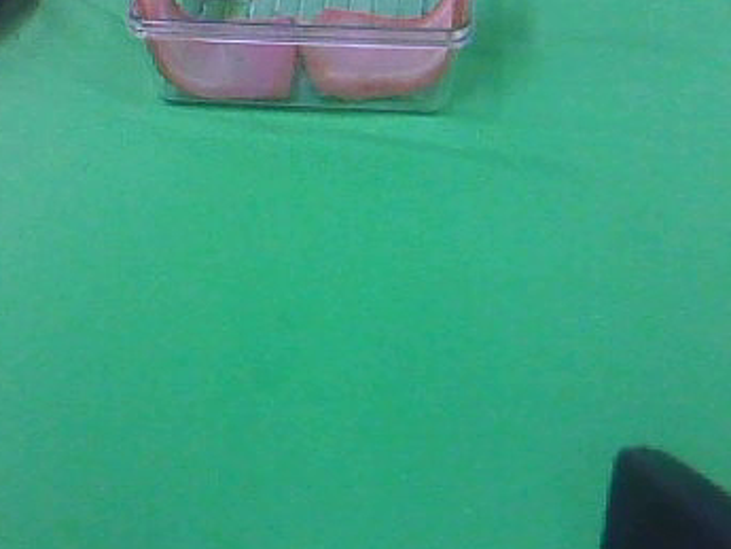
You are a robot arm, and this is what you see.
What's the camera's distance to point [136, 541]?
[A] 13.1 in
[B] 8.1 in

A

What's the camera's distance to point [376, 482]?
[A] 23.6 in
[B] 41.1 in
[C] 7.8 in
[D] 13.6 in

D

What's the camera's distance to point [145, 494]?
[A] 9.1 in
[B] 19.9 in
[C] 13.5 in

C

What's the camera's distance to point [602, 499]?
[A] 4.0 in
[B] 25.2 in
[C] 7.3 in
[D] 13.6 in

D

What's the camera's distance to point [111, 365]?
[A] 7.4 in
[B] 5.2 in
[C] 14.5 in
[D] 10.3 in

C

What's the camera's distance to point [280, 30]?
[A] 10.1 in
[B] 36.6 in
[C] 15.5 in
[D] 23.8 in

C

